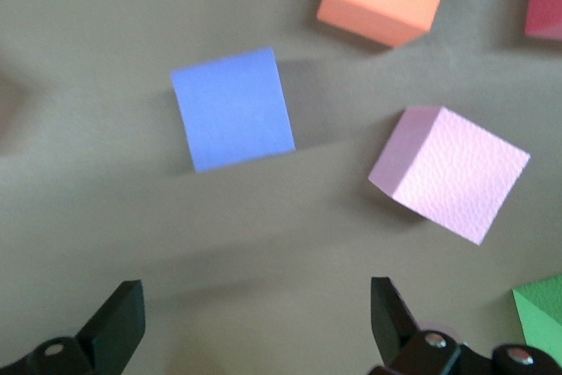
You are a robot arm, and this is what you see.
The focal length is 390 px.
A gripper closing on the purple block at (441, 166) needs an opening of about 0.080 meters.
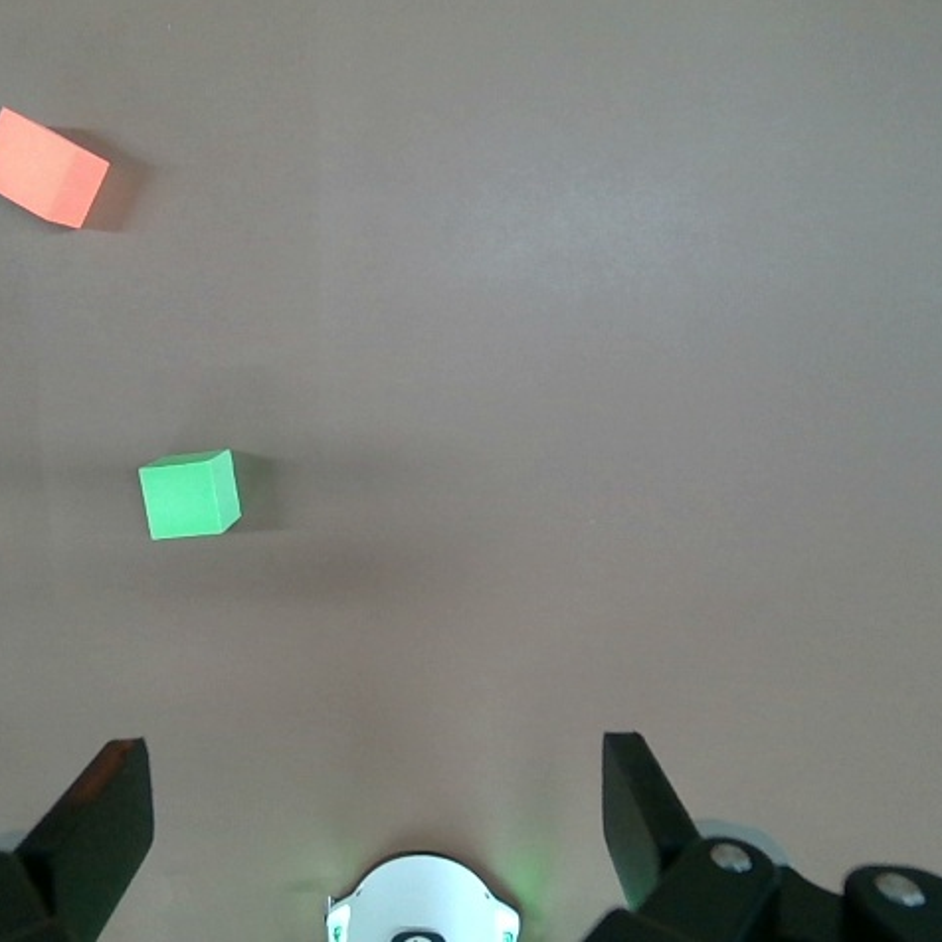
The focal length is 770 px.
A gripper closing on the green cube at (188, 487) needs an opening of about 0.073 meters.
